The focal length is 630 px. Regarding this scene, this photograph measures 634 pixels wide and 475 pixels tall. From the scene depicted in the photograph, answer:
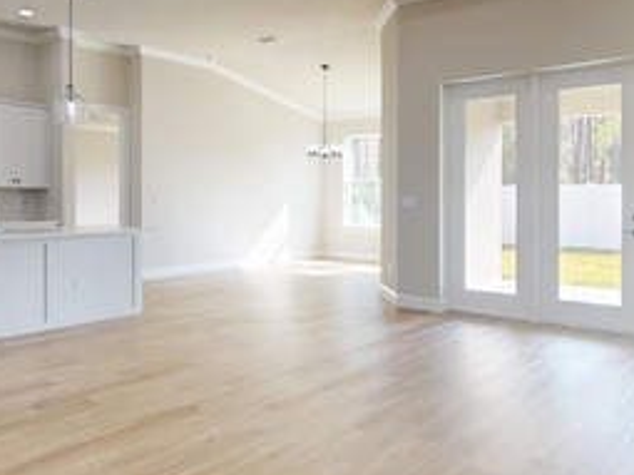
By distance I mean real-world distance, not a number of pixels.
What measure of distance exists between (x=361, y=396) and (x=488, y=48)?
3602 mm

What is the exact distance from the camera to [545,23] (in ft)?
17.6

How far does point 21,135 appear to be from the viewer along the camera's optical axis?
762cm

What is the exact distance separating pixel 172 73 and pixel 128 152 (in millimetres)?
1341

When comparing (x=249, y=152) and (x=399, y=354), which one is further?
(x=249, y=152)

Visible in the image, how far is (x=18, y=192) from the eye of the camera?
790cm

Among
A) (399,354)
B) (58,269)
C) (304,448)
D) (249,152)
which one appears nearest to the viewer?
(304,448)

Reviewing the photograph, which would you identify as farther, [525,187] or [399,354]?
[525,187]

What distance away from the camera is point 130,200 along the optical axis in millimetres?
8629

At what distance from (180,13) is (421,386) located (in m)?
4.97

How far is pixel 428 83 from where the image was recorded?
20.5ft

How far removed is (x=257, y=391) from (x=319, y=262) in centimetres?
716

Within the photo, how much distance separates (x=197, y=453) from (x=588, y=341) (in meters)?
3.41

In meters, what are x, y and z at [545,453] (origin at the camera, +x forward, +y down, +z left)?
(2.98, 0.98, -1.04)

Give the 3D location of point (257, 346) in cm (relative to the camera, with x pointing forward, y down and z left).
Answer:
(491, 83, 47)

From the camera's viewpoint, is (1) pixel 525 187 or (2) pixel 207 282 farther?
(2) pixel 207 282

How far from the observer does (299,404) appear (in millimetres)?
3612

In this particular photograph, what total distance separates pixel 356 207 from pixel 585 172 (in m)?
6.52

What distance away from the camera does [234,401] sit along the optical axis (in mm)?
3642

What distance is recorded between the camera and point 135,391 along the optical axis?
3813 mm

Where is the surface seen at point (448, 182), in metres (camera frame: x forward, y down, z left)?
(6.27, -0.56, -1.30)

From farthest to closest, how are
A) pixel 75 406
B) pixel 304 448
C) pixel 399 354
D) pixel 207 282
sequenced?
pixel 207 282, pixel 399 354, pixel 75 406, pixel 304 448

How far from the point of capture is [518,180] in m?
5.77
